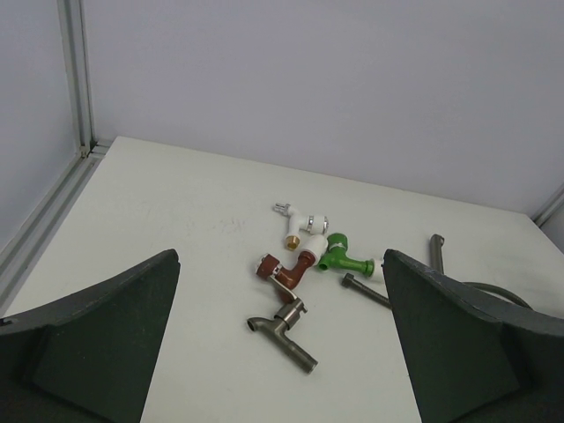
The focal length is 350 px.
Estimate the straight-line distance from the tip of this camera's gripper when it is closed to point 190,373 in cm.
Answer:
32.8

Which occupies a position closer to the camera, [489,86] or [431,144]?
[489,86]

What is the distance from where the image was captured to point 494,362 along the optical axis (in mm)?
71

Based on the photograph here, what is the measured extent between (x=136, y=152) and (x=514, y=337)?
2.480 feet

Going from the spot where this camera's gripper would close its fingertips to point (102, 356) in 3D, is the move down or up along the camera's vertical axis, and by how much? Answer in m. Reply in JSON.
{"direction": "down", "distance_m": 0.019}

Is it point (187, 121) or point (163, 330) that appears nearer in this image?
point (163, 330)

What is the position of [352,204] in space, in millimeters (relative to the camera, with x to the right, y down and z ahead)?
(154, -29, 774)

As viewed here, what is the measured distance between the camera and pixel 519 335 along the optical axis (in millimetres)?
64

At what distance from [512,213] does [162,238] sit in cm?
91.7

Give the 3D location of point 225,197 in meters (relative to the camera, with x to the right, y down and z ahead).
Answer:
(-0.115, -0.037, 0.675)

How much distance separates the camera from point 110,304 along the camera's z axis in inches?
3.70

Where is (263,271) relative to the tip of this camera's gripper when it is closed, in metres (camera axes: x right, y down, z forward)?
(-0.029, 0.066, 0.378)

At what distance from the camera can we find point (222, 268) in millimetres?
543

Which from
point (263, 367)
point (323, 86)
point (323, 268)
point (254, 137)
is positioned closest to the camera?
point (263, 367)

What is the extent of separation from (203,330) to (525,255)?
0.76 metres

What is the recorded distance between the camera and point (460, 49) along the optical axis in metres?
0.67

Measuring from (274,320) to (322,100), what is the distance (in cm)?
46.8

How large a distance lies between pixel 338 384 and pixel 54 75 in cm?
66.9

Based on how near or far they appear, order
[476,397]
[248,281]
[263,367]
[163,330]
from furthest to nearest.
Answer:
[248,281], [263,367], [163,330], [476,397]

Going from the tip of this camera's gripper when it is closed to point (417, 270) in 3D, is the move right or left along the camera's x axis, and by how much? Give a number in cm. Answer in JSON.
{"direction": "right", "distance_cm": 4.6}

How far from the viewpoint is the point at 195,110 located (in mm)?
719

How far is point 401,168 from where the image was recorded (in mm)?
846

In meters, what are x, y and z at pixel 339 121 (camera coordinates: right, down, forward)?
(0.121, -0.209, 0.755)

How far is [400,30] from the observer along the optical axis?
64.3 cm

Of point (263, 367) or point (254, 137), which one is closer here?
point (263, 367)

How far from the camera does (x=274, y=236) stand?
0.63 meters

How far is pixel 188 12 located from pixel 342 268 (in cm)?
52.1
